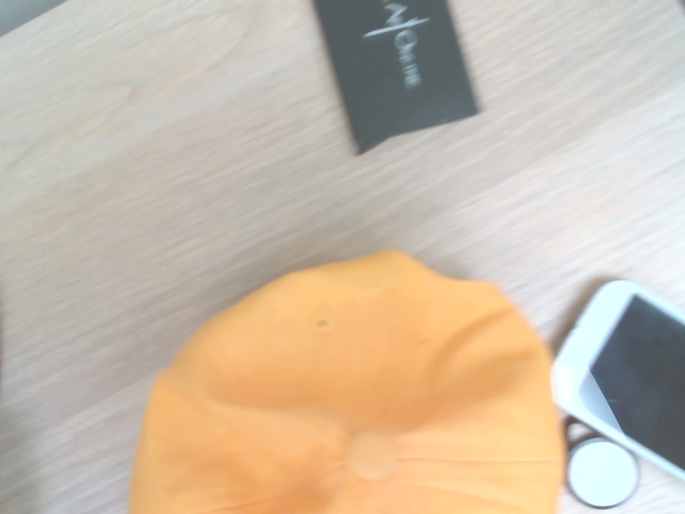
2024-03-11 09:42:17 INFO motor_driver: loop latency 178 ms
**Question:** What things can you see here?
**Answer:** There is an orange cap, a white phone, a dark card with pale lettering, and a small round object with a pale top.

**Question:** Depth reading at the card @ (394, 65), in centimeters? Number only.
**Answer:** 29.8

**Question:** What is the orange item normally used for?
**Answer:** It is worn on the head, often to keep the sun off.

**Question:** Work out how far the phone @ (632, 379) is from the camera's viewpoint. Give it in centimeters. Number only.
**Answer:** 29.7

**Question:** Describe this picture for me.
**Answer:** An orange cap lies on a light wood-grain surface, with a dark card above it and a white phone and a small round object to its right.

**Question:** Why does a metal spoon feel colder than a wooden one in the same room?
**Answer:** Metal conducts heat away from your hand faster than wood does.

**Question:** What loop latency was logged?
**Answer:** 178 ms

